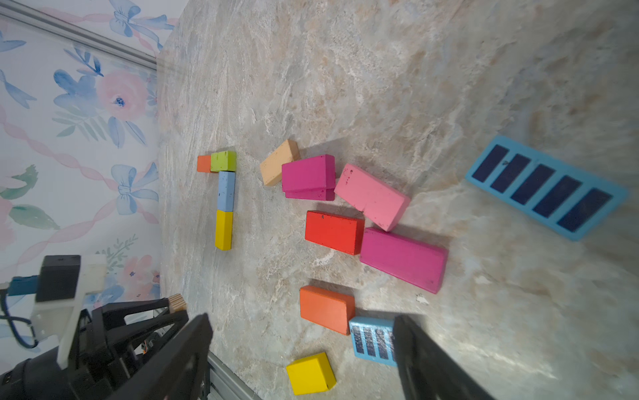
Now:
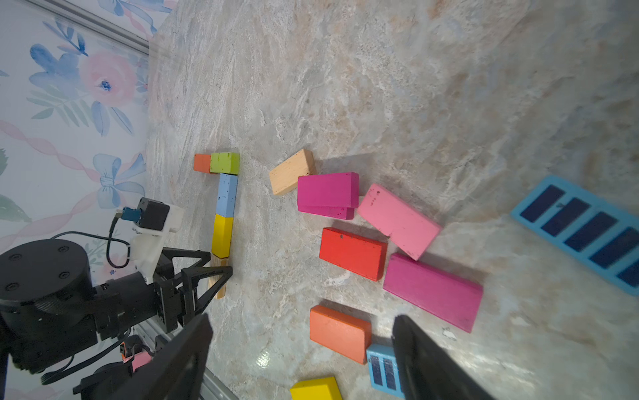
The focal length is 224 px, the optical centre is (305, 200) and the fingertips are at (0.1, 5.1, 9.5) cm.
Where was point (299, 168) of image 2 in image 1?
[284, 157]
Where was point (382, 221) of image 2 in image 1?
[356, 198]
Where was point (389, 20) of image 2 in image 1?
[355, 10]
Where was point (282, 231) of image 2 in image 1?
[275, 220]
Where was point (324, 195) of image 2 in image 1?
[304, 178]
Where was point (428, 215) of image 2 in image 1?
[398, 188]
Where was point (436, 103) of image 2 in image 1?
[399, 82]
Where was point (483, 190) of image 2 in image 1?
[444, 158]
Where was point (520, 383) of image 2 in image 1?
[486, 338]
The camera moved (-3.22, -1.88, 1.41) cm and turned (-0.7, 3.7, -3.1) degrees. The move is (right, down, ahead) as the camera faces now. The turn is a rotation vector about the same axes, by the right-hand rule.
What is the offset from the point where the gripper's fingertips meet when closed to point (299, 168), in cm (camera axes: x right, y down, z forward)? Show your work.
In image 1: (284, 157)
Lens distortion: small
Without the rotation = (284, 157) rotated by (0.7, -3.7, 3.1) degrees = (272, 152)
Shift in x = 272 − 299 = -27 px
Pixels from centre = 272 − 305 = -33 px
Depth = (focal length × move right − pixels from centre × move ahead) / shift = (224 × (-3.22) − (-33) × 1.41) / (-27) = (-721.28 − (-46.53)) / (-27) = -674.75 / (-27) = 25.0 cm
Right of the camera ≈ -0.8 cm
Down from the camera ≈ -3.3 cm
Offset = (right, down, depth) − fingertips = (-0.8, -3.3, 25.0) − (0.1, 5.1, 9.5) = (-0.9, -8.4, 15.5) cm
Between the fingers? no
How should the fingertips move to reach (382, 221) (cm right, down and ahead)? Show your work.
In image 1: (356, 198)
Lens distortion: small
Without the rotation = (356, 198) rotated by (0.7, -3.7, 3.1) degrees = (341, 198)
Shift in x = 341 − 382 = -41 px
Pixels from centre = 341 − 305 = 36 px
Depth = (focal length × move right − pixels from centre × move ahead) / shift = (224 × (-3.22) − 36 × 1.41) / (-41) = (-721.28 − 50.76) / (-41) = -772.04 / (-41) = 18.8 cm
Right of the camera = (x − centre x) × depth / focal length = (382 − 305) × 18.8 / 224 = 6.5 cm
Down from the camera = (y − centre y) × depth / focal length = (221 − 200) × 18.8 / 224 = 1.8 cm
Offset = (right, down, depth) − fingertips = (6.5, 1.8, 18.8) − (0.1, 5.1, 9.5) = (6.4, -3.3, 9.3) cm
Between the fingers? no
